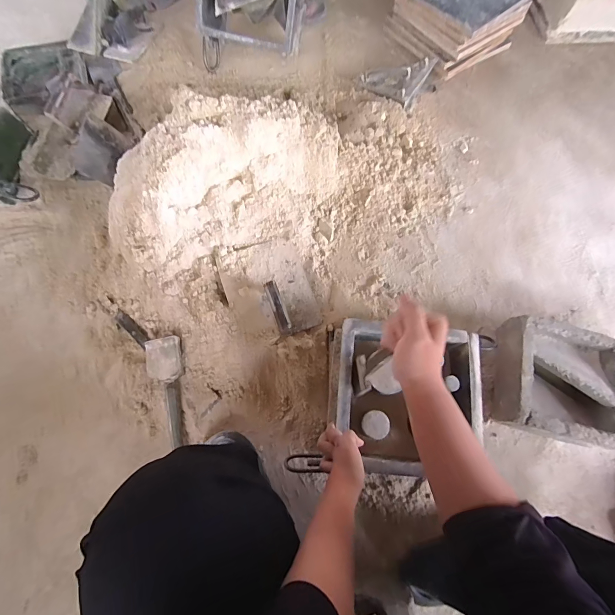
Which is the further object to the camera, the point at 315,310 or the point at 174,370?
the point at 315,310

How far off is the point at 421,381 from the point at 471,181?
0.667 meters

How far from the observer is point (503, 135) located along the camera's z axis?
0.852 meters

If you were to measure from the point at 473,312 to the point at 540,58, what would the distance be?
778 millimetres

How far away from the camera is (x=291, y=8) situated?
742 millimetres

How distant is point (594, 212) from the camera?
31.27 inches

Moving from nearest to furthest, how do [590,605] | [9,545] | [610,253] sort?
[590,605] → [9,545] → [610,253]

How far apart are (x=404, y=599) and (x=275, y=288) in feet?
1.756

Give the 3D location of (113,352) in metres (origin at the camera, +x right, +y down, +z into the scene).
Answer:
(-0.386, 0.090, 0.680)

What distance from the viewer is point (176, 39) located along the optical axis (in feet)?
3.028

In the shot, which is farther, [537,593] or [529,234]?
[529,234]

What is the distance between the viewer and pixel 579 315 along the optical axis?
74.8 centimetres

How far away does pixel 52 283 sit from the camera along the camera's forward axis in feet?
2.380

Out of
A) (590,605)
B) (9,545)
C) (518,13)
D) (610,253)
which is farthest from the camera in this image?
(518,13)

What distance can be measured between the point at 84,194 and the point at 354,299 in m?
0.664

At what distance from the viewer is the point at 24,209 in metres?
0.758

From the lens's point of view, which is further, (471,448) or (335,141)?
(335,141)

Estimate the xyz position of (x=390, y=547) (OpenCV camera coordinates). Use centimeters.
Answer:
(14.7, 42.5, 60.5)

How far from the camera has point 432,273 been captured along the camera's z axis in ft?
2.512

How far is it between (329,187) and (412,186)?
206 millimetres

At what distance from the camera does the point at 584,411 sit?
0.632m

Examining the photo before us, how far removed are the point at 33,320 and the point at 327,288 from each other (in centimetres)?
60.9

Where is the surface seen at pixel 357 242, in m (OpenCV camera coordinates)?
(0.115, -0.149, 0.784)
